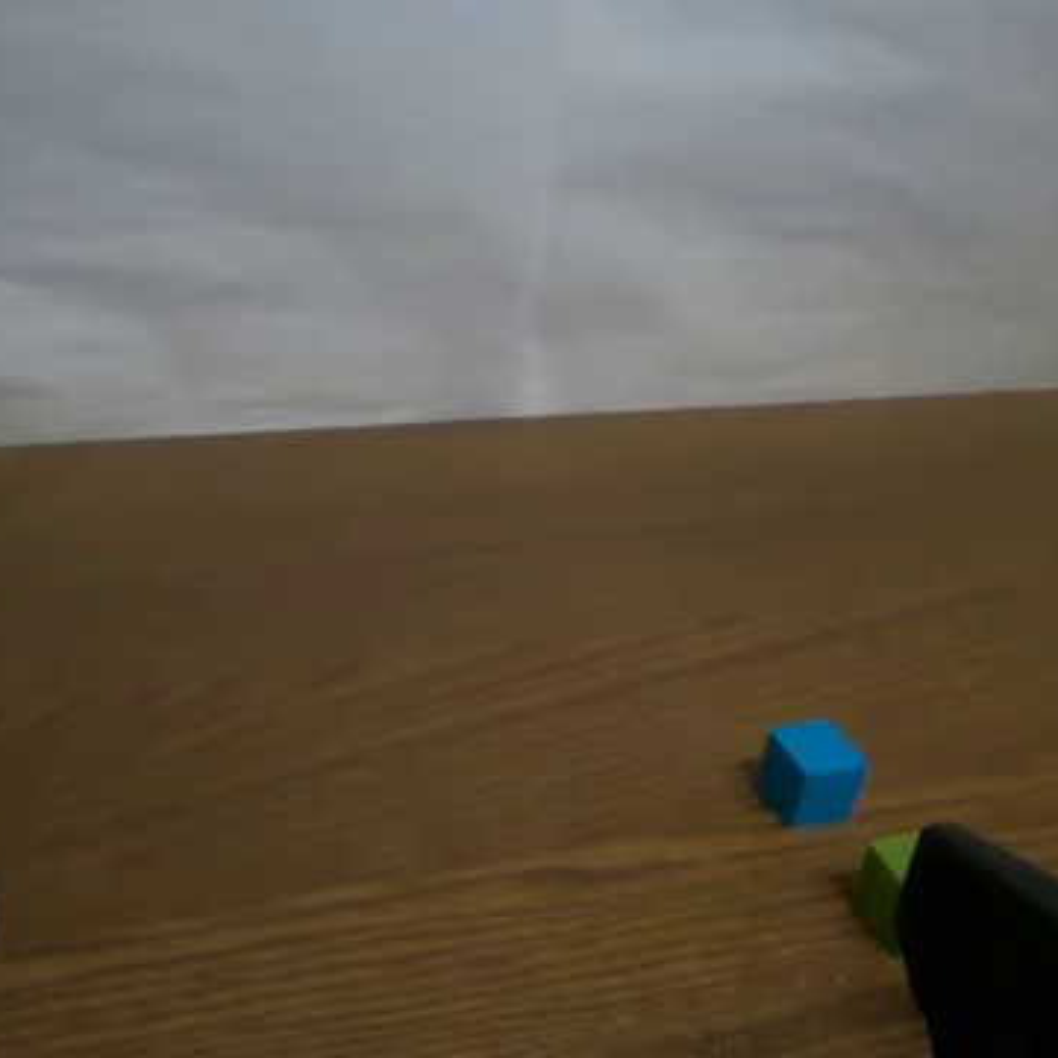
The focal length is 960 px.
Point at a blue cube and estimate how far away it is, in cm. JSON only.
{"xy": [815, 762], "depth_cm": 34.6}
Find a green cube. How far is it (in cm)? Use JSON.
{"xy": [868, 900], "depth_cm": 31.5}
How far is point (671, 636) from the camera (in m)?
0.458
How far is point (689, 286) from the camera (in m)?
0.674
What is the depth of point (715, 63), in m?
0.599
